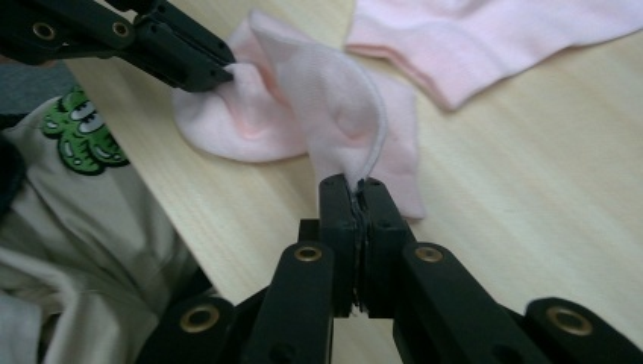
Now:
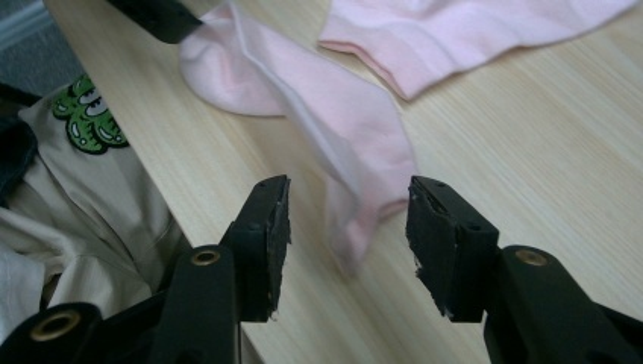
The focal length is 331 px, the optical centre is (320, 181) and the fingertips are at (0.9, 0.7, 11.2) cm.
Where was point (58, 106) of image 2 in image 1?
[47, 123]
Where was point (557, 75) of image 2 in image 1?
[613, 77]
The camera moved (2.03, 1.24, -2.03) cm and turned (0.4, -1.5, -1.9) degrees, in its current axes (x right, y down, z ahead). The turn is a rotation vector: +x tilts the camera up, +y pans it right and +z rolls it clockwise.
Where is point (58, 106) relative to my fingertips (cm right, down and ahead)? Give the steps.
Same point in image 1: (47, 123)
Lens distortion: small
With the camera's turn undone = (47, 123) rotated by (-0.4, 1.5, 1.9) degrees = (64, 118)
Parallax in y = 118 - 106 = 12 px
Pixels from centre = 118 - 181 = -63 px
Depth = (focal length * move down - pixels from centre * move ahead) / parallax = (331 * 1.24 - (-63) * (-2.03)) / 12 = (410.44 - 127.89) / 12 = 282.55 / 12 = 23.5 cm
Right of the camera ~ -18.9 cm
Down from the camera ~ -5.4 cm
Offset = (right, down, depth) - fingertips = (-18.9, -5.4, 23.5) - (0.9, 0.7, 11.2) = (-19.8, -6.1, 12.3) cm
Would the fingertips close on that exact spot? no
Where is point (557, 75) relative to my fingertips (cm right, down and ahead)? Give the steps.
Same point in image 1: (613, 77)
Lens distortion: small
With the camera's turn undone = (613, 77) rotated by (-0.4, 1.5, 1.9) degrees = (632, 87)
Parallax in x = 632 - 557 = 75 px
Pixels from centre = 632 - 320 = 312 px
Depth = (focal length * move right - pixels from centre * move ahead) / parallax = (331 * 2.03 - 312 * (-2.03)) / 75 = (671.93 - (-633.36)) / 75 = 1305.29 / 75 = 17.4 cm
Right of the camera = (x - centre x) * depth / focal length = (557 - 320) * 17.4 / 331 = 12.5 cm
Down from the camera = (y - centre y) * depth / focal length = (75 - 181) * 17.4 / 331 = -5.6 cm
Offset = (right, down, depth) - fingertips = (12.5, -5.6, 17.4) - (0.9, 0.7, 11.2) = (11.6, -6.3, 6.2) cm
Would the fingertips close on that exact spot? no
